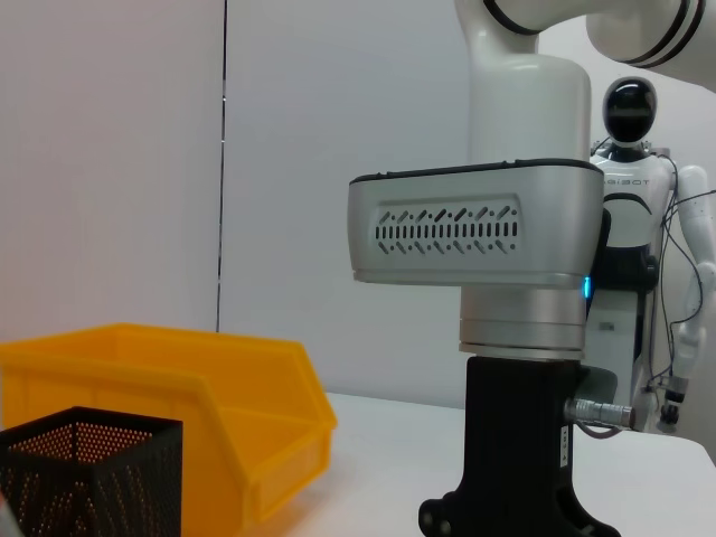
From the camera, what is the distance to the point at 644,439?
731 millimetres

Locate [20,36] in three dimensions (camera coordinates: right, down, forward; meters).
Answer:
(-0.281, -0.200, 0.586)

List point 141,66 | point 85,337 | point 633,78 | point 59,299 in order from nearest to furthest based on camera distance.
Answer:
1. point 85,337
2. point 59,299
3. point 141,66
4. point 633,78

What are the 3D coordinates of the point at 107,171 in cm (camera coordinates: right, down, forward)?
(-24.8, -10.2, 70.1)

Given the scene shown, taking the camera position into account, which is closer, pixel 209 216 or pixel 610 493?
pixel 610 493

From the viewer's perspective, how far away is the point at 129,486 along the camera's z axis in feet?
1.042

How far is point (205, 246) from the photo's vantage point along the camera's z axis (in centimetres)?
88.4

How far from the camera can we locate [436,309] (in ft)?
2.777

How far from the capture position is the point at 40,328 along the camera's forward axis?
2.070 ft

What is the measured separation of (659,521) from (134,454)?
40.7cm

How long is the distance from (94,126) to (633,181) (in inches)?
74.93

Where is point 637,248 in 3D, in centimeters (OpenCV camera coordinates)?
(94.2, -7.4, 225.9)

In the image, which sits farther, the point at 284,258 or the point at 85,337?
the point at 284,258

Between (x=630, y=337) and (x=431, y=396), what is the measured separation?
176.9 centimetres

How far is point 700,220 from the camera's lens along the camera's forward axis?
2.127 meters

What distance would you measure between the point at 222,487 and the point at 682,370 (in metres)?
2.074

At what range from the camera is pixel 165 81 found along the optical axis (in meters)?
0.782

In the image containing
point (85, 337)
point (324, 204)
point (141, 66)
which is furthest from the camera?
point (324, 204)

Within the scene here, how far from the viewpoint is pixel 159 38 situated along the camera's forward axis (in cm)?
76.8

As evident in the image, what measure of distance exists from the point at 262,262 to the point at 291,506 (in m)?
0.426

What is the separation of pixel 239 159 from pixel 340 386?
326 mm

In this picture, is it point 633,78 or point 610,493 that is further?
point 633,78

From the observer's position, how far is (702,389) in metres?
2.392
